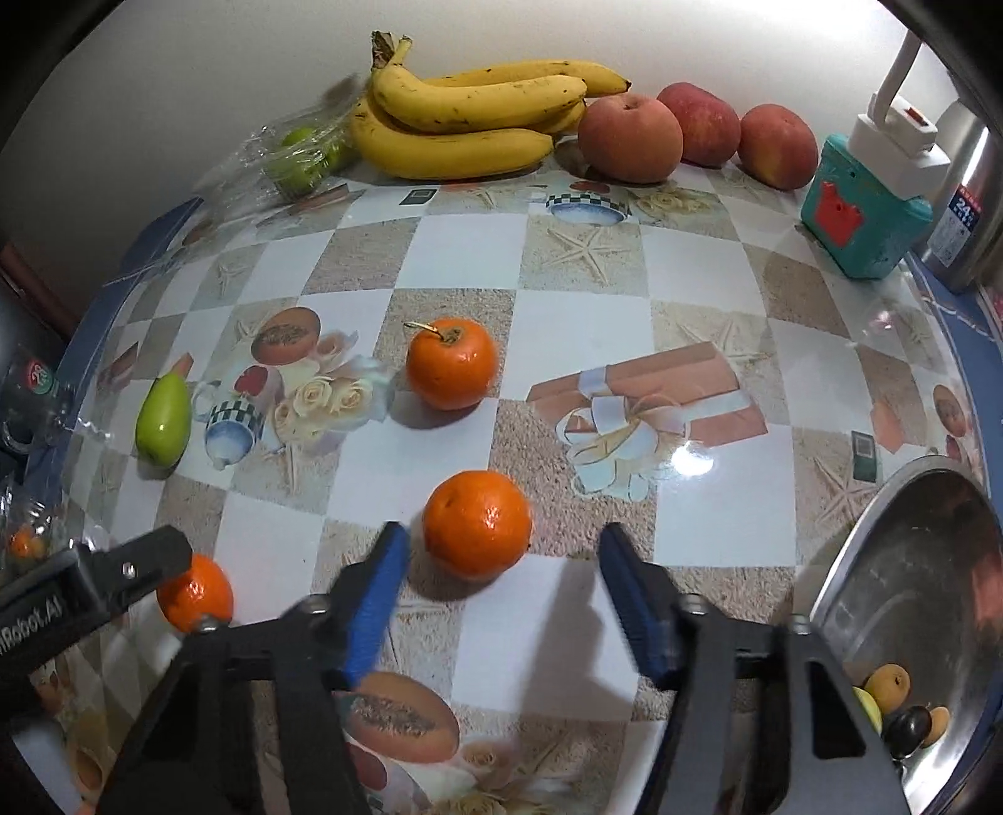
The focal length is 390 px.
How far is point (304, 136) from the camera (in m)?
0.277
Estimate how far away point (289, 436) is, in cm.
16.9
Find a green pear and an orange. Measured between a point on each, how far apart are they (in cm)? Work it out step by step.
Green pear: at (168, 397), depth ≈ 16.0 cm
Orange: at (475, 521), depth ≈ 11.2 cm
Gap in the image plane ≈ 18.8 cm
Depth gap = 16.0 − 11.2 = 4.8 cm
Total distance = √(gap in the image plane² + depth gap²) = √(18.8² + 4.8²) = 19.4 cm
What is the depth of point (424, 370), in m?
0.140
